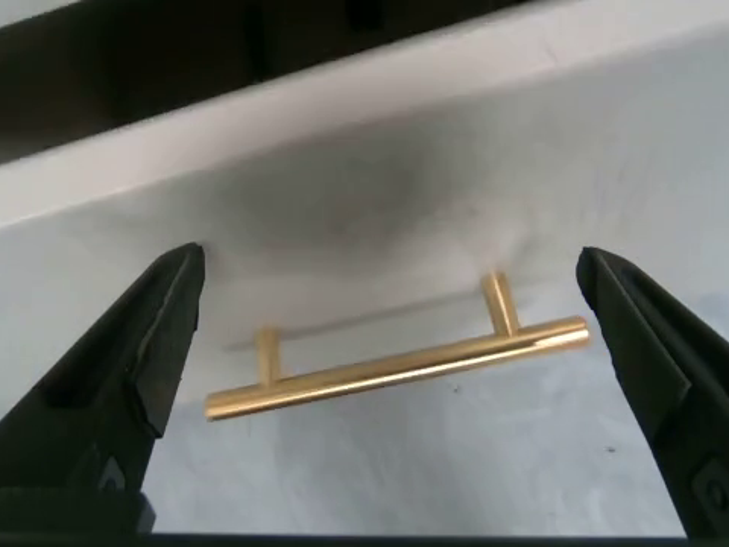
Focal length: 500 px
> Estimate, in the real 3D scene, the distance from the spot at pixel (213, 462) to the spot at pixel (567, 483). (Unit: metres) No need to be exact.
Roughly 0.43 metres.
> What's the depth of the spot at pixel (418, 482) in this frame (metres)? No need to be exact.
Roughly 0.58 metres.
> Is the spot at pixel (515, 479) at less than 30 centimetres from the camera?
No.
